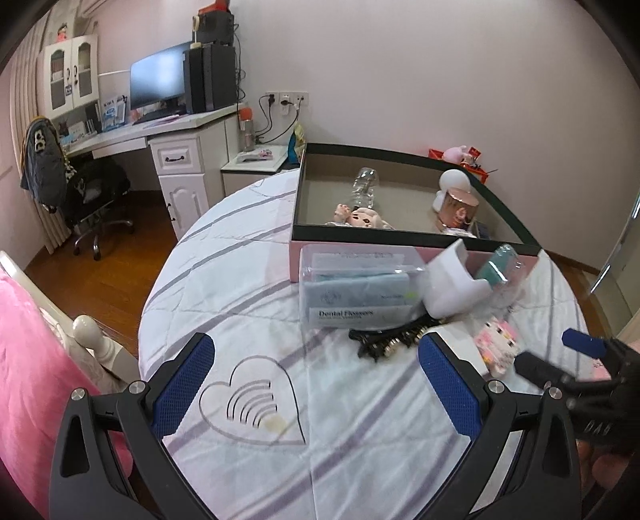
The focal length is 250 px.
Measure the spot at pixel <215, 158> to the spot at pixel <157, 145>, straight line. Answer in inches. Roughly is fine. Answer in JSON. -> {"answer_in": 12}
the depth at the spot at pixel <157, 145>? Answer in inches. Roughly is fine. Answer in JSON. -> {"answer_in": 35}
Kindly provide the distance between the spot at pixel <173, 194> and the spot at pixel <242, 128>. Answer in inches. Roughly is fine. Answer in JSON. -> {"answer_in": 21}
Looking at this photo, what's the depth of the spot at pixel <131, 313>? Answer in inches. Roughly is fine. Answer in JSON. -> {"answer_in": 38}
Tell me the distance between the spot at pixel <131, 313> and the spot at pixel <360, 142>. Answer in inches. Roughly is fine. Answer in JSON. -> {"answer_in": 61}
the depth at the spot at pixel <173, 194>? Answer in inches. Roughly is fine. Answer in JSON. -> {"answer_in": 42}
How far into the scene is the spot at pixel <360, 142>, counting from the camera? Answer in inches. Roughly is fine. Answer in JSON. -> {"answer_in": 51}
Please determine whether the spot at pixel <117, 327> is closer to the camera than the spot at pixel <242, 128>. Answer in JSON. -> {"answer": true}
